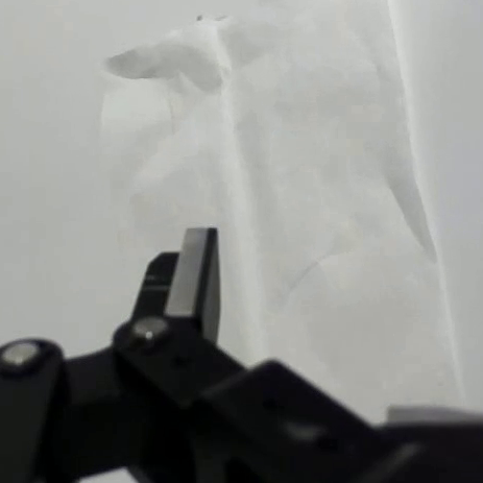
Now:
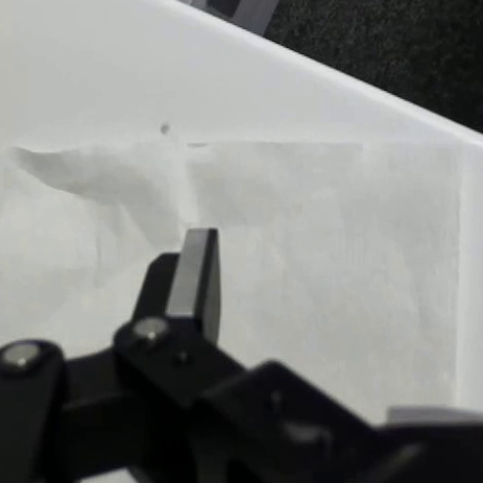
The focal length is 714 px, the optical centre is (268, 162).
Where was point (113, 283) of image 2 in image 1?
[185, 123]
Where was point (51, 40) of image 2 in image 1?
out of view
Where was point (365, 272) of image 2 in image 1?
[341, 58]
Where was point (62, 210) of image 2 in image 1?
[141, 88]
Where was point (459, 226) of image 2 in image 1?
[391, 10]
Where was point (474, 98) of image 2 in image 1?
hidden
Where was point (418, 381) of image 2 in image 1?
[386, 111]
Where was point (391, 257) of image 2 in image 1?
[355, 43]
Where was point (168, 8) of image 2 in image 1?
out of view
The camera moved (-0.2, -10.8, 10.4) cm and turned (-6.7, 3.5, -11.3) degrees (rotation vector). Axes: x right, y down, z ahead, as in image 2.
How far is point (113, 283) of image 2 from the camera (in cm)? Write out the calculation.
Match in image 1: (185, 123)
Lens distortion: small
With the camera's turn undone = (185, 123) rotated by (6.7, -3.5, 11.3) degrees = (157, 18)
Parallax in y = 18 - 283 = -265 px
Pixels from centre = 18 - 162 = -144 px
Depth = (focal length * move down - pixels from centre * move ahead) / parallax = (714 * (-10.8) - (-144) * 10.4) / (-265) = (-7711.2 - (-1497.6)) / (-265) = -6213.6 / (-265) = 23.4 cm
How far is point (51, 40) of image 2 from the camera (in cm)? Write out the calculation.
Match in image 1: out of view, so can't triangulate
Depth ≈ 24.9 cm
